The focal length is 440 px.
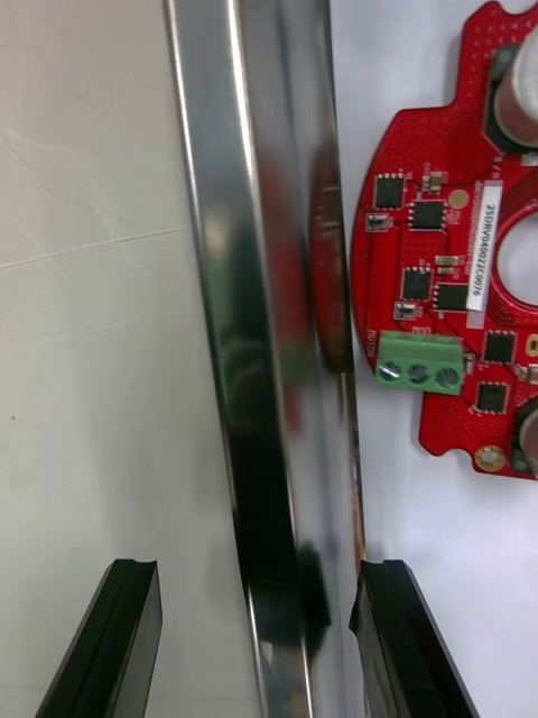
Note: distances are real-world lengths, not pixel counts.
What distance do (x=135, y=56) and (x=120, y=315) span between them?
0.179ft

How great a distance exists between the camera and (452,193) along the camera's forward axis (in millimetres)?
84

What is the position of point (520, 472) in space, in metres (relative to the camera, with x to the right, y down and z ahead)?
(0.055, 0.024, 0.092)

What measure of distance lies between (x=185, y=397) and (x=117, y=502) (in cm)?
3.7

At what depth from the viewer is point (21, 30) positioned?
0.300 feet

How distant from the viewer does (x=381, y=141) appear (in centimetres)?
8.5

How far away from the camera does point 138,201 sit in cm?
9.8

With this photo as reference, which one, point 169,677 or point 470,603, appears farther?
point 169,677

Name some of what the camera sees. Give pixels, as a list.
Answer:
- shiny metal tray (263,337)

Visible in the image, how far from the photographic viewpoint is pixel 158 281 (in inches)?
4.00

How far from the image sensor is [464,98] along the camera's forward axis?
79 mm

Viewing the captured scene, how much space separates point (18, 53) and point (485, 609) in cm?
16.8

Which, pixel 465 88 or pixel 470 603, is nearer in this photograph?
pixel 465 88

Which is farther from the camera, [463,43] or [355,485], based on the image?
[355,485]

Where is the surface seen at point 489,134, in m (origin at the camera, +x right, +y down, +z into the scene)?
(0.041, -0.040, 0.079)

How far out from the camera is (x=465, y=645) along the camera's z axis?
113mm

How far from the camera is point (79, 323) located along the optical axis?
10.7 centimetres

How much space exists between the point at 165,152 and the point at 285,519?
7.8 centimetres
